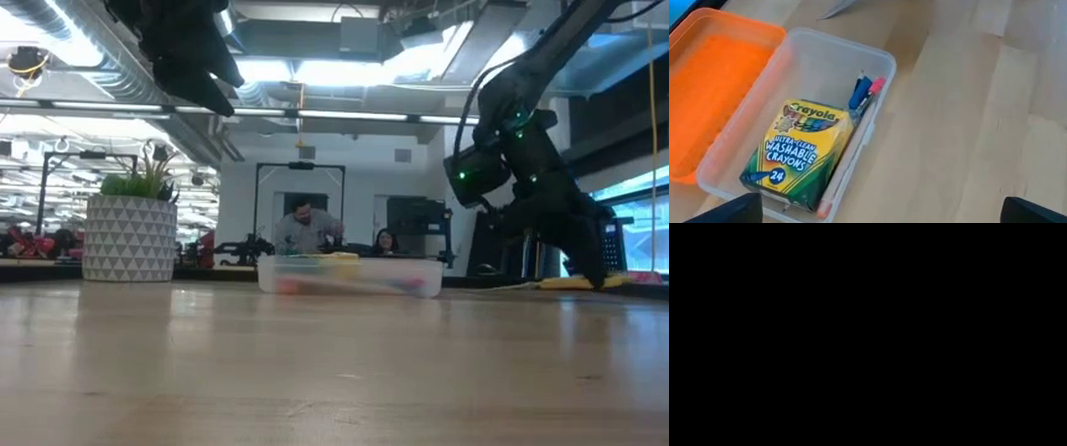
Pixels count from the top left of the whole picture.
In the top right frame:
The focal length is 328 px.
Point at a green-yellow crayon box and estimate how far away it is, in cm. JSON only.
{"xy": [800, 146], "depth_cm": 30.5}
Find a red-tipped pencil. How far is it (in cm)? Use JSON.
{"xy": [841, 177], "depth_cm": 31.0}
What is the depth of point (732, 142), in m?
0.347
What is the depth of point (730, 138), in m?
0.344
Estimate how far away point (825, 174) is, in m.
0.302
